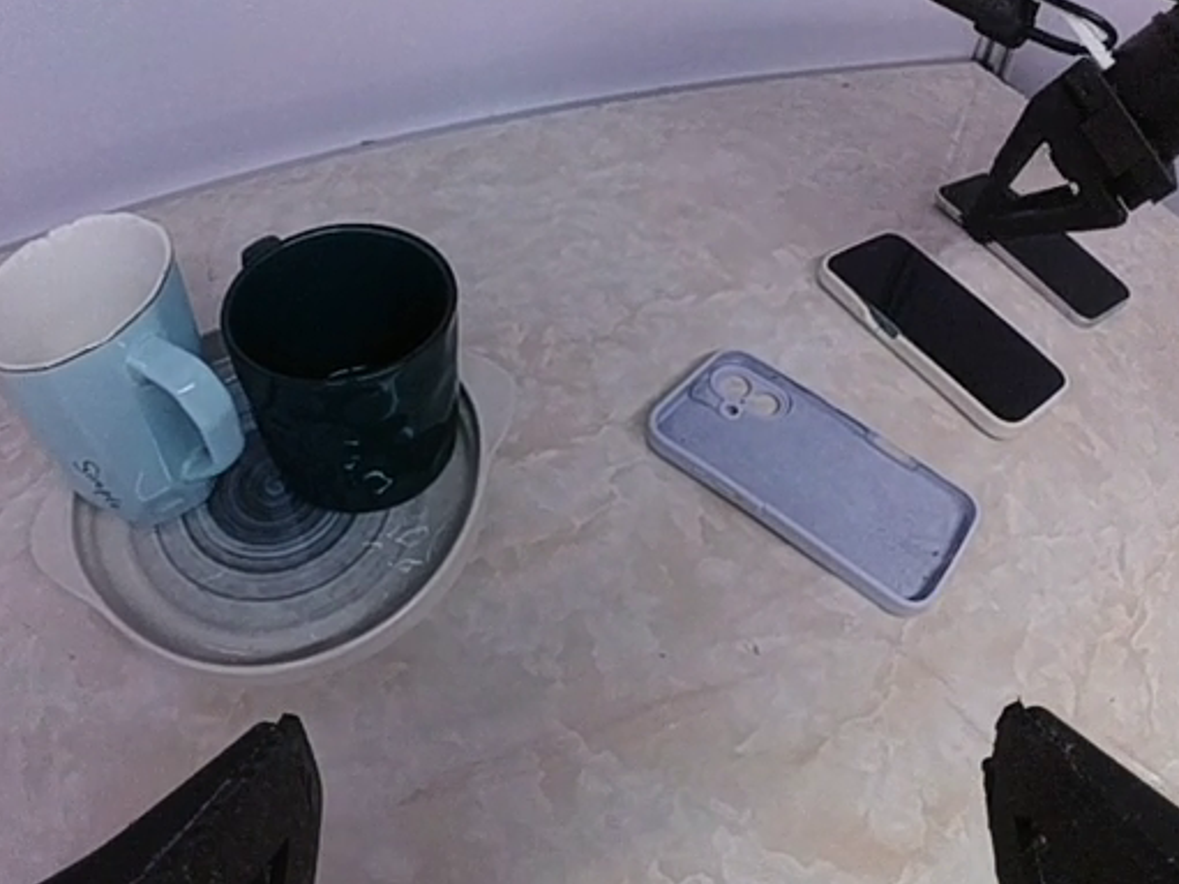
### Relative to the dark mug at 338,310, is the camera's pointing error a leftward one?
no

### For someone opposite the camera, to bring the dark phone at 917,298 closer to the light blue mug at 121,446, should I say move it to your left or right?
right

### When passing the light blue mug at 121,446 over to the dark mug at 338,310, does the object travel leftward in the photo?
no

